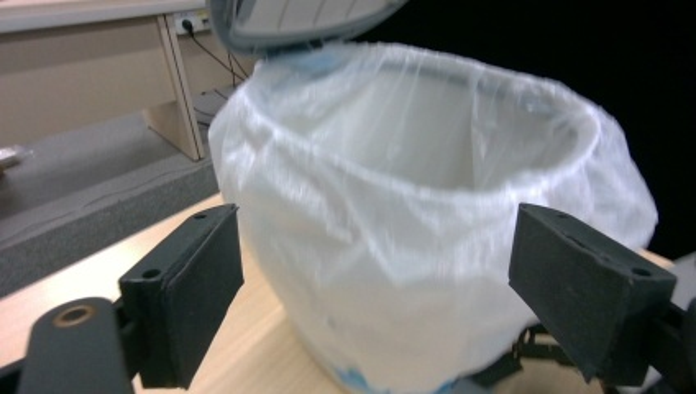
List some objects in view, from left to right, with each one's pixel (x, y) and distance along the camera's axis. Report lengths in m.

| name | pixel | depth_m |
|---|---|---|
| wooden desk | [66, 64] | 1.194 |
| power outlet | [199, 18] | 1.436 |
| wooden desk | [256, 350] | 0.342 |
| white trash bin | [378, 189] | 0.152 |

